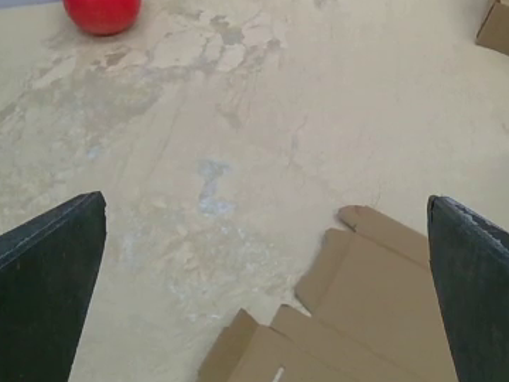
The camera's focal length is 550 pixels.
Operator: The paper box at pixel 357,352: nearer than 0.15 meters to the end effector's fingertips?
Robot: No
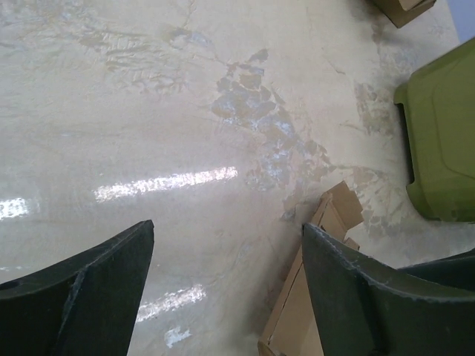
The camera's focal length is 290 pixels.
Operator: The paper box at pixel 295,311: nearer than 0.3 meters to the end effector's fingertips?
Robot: Yes
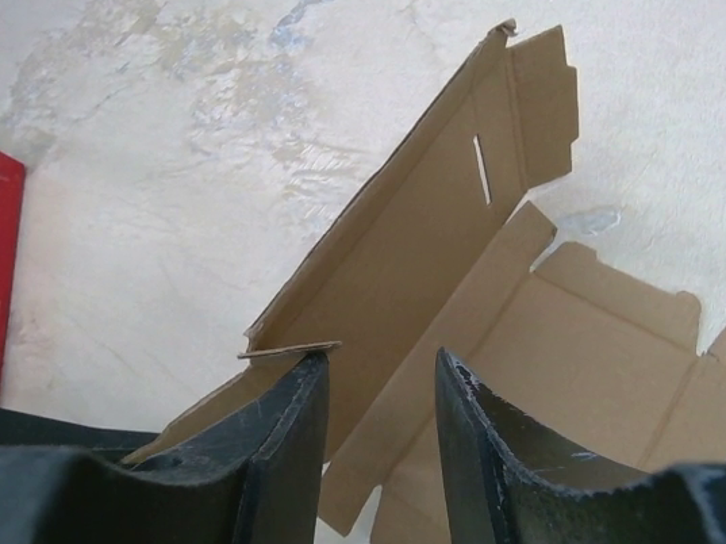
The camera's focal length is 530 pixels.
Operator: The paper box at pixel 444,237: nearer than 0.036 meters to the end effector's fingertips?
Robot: No
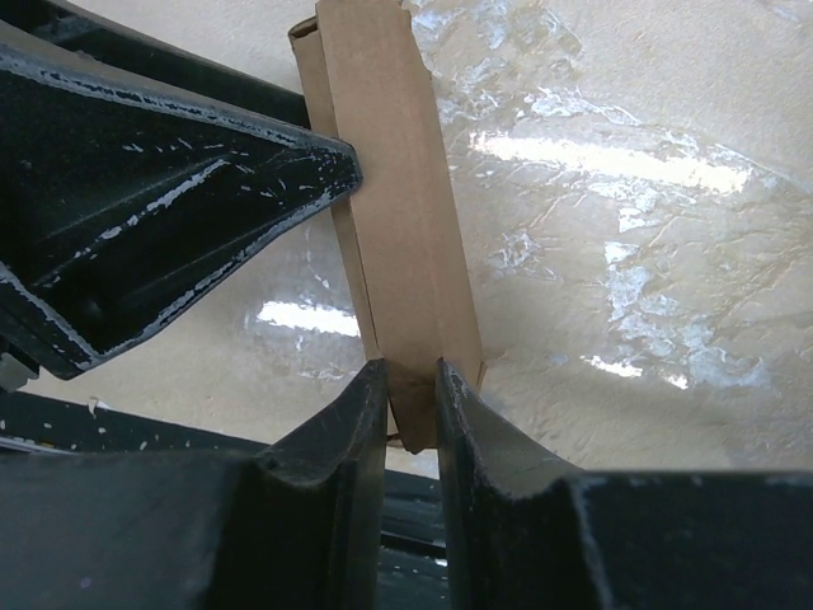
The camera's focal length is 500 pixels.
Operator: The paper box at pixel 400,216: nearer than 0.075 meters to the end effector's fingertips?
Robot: Yes
